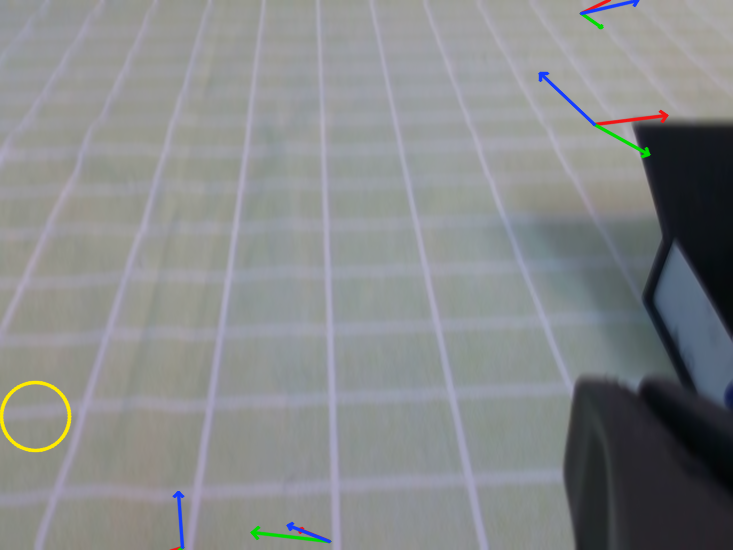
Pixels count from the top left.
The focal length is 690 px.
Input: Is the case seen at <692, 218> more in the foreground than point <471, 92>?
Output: yes
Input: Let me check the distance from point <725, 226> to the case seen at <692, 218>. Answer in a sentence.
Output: The distance is about 1.3cm.
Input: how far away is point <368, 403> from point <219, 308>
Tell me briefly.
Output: 9.0cm
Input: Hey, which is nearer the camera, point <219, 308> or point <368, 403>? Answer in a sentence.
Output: That would be point <368, 403>.
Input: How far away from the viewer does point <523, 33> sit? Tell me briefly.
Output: About 58.6cm from the camera.
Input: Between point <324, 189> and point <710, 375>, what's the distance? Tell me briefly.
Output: About 22.3cm, straight-line.
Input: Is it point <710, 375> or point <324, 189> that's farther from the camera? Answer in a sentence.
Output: My answer is point <324, 189>.
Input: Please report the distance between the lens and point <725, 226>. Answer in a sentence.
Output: That's 28.5cm.
